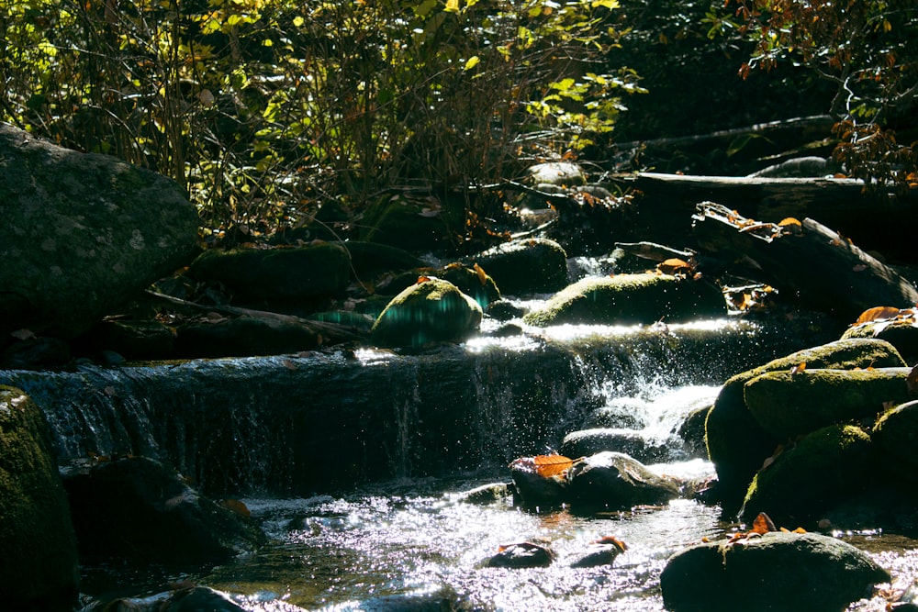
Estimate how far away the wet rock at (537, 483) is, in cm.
540.6
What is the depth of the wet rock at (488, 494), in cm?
556.6
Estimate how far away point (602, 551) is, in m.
4.328
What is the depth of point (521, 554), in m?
4.316
